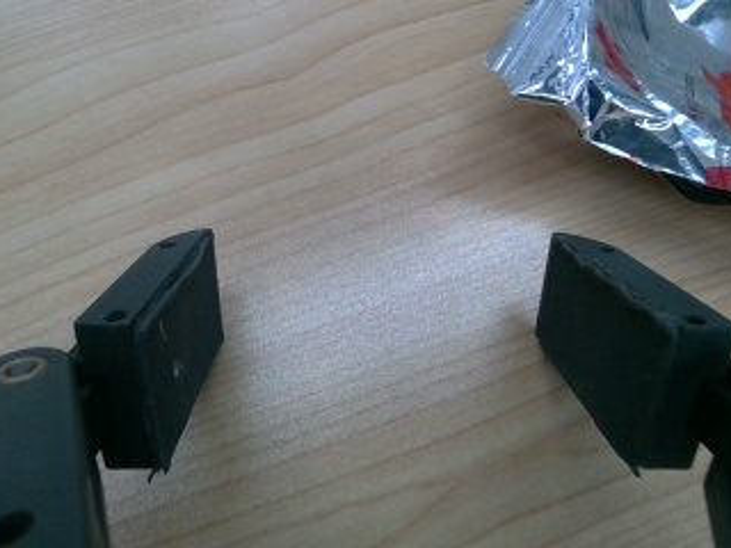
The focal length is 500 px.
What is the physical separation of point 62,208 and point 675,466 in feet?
0.446

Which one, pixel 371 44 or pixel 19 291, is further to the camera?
pixel 371 44

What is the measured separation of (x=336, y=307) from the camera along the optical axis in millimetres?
112

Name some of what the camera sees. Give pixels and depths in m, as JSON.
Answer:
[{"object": "packet", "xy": [704, 87], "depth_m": 0.126}]

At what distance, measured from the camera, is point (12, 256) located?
113 mm

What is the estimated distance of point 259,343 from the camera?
0.354 feet

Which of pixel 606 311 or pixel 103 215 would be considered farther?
pixel 103 215

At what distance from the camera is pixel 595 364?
0.270 feet

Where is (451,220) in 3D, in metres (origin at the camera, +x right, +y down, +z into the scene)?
(0.021, -0.013, 0.123)

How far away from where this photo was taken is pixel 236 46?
0.468 feet

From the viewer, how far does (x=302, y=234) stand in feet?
0.391

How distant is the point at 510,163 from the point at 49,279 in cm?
11.7

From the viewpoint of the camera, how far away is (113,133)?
0.129 meters

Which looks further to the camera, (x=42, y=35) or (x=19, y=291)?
(x=42, y=35)

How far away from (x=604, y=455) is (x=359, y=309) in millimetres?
59

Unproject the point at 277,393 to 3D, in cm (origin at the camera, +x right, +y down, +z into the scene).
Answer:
(-1.9, 2.5, 10.4)

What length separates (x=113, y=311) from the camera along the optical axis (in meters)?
0.067

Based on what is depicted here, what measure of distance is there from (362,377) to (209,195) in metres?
0.059
